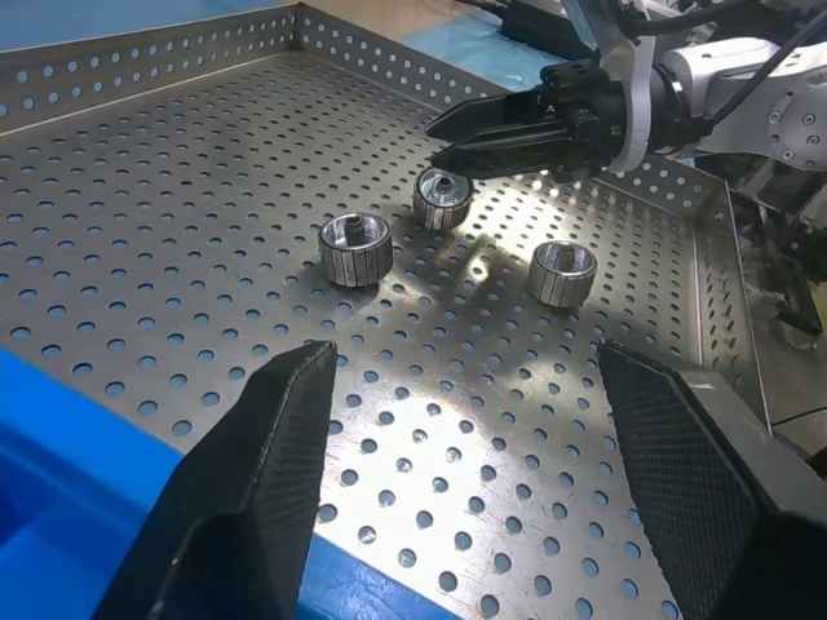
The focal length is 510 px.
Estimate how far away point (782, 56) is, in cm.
25.3
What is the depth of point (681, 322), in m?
0.314
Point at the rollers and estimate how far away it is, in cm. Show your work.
Position in the image: (355, 249)
Opposite edges: (353, 213), (358, 287)
Size in the image = √((358 - 353)² + (287 - 213)²) = 74 px
True size ≈ 3.7 cm
Depth = focal length × true size / size in the image = 510 × 3.7 / 74 = 25.5 cm
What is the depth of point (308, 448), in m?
0.083
